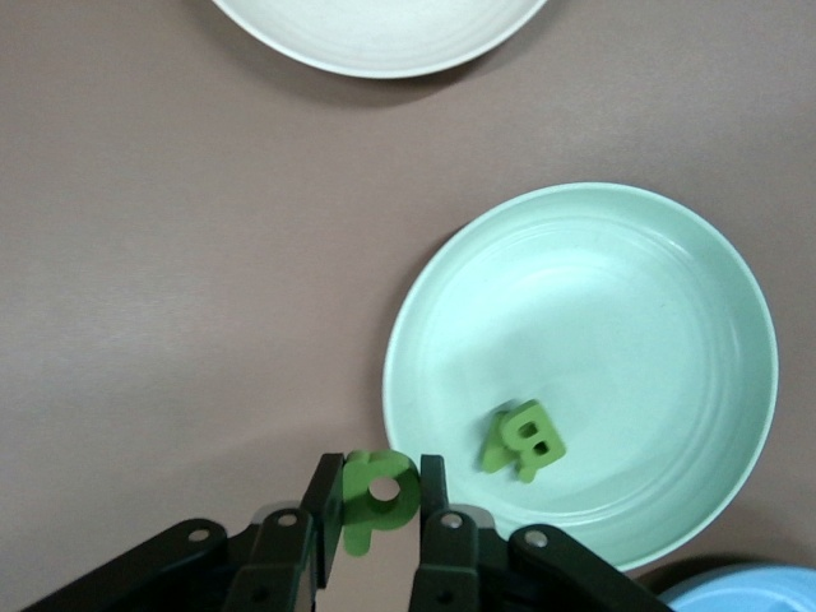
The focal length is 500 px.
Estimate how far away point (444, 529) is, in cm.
11.5
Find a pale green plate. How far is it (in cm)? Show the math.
Location: (593, 300)
Edge pixels: (431, 263), (747, 473)
Size in the image = √((747 − 431)² + (473 − 263)²) = 379 px
Physical size ≈ 19.3 cm
Depth = focal length × physical size ÷ size in the image = 500 × 19.3 ÷ 379 = 25.5 cm
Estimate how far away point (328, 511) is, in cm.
13.2
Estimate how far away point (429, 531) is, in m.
0.115
